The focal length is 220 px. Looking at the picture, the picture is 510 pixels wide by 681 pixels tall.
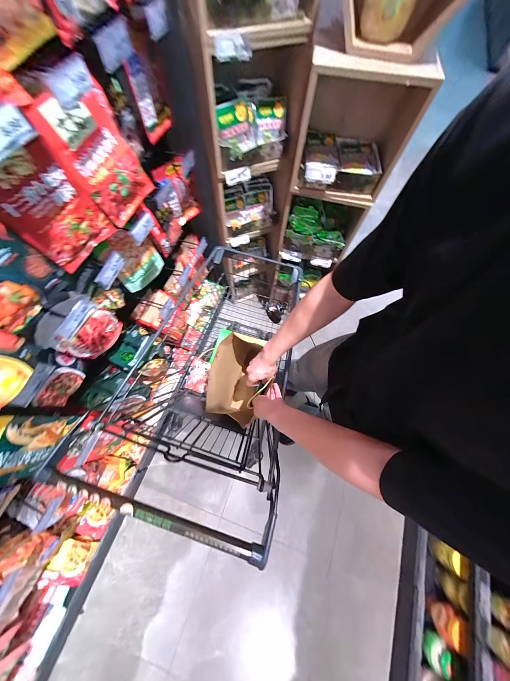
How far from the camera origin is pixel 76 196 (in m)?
0.505

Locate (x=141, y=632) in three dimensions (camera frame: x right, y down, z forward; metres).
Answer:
(-0.489, 1.254, 0.948)

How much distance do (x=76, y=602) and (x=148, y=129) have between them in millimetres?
1803

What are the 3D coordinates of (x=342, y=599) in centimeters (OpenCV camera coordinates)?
(42.4, 125.6, 106.9)

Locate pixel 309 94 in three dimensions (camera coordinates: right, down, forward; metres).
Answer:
(0.130, -0.585, 0.525)

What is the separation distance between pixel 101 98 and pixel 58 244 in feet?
1.121

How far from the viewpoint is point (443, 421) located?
261 millimetres

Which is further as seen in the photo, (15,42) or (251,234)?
(251,234)

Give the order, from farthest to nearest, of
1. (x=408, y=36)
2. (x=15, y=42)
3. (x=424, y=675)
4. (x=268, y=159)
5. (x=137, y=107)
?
(x=424, y=675) > (x=268, y=159) > (x=137, y=107) > (x=408, y=36) > (x=15, y=42)

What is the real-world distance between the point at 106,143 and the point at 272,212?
2.232ft

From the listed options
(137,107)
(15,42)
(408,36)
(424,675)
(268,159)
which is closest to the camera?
(15,42)

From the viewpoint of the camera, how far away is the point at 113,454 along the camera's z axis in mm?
1022

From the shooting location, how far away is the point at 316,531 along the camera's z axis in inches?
45.01

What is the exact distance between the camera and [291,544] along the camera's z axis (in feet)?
3.716

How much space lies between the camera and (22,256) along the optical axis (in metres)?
0.443

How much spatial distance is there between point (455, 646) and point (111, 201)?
1924 mm

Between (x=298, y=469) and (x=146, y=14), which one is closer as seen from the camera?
(x=146, y=14)

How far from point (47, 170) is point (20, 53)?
0.156 metres

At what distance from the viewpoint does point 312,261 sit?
1032 millimetres

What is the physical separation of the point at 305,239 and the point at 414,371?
2.509 ft

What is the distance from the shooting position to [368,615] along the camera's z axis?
1.021 meters

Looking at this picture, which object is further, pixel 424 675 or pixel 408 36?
pixel 424 675

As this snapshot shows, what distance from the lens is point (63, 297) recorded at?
24.71 inches
